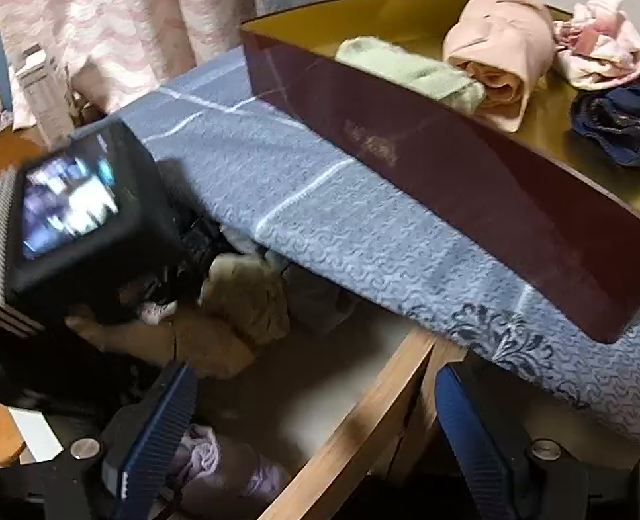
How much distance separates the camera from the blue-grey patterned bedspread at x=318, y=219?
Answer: 0.169 m
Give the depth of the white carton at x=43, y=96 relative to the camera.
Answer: 0.603 m
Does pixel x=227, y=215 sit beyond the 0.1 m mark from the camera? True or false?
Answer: true
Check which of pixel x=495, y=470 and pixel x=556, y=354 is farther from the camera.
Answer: pixel x=556, y=354
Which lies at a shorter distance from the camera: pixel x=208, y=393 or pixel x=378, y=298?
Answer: pixel x=378, y=298
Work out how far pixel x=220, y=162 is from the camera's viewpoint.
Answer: 0.202 m
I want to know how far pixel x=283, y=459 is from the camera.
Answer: 0.247 m
